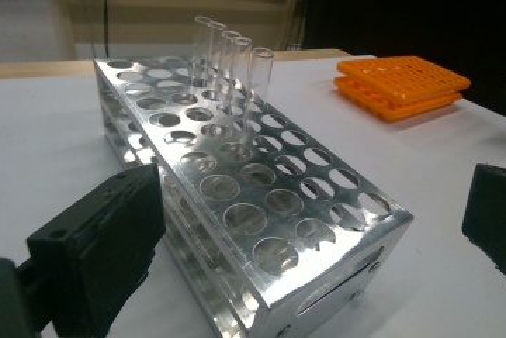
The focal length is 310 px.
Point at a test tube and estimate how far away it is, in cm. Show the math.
Location: (263, 55)
Edge pixels: (255, 104), (263, 48)
Size in pixels = sqrt((263 - 255)**2 + (104 - 48)**2) = 57 px
True size ~ 4.1 cm
Depth = focal length * true size / size in pixels = 310 * 4.1 / 57 = 22.3 cm
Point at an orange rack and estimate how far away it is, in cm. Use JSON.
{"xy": [398, 86], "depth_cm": 43.2}
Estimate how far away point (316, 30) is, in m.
1.531
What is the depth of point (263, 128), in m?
0.211
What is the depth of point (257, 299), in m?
0.116
